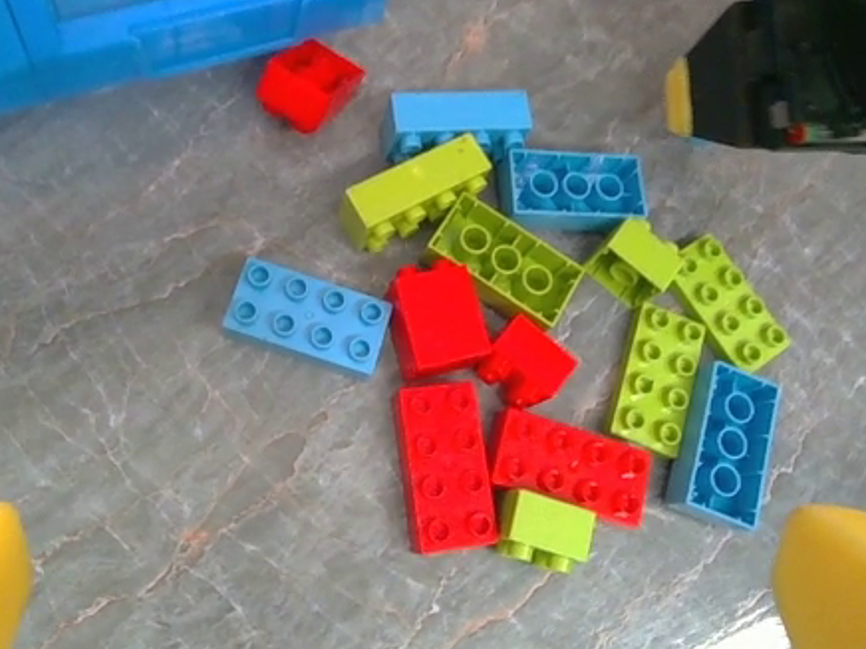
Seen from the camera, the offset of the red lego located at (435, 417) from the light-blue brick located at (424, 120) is 0.3 centimeters right, 12.4 centimeters down and 3.1 centimeters back.
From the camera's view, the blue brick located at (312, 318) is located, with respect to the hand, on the left.
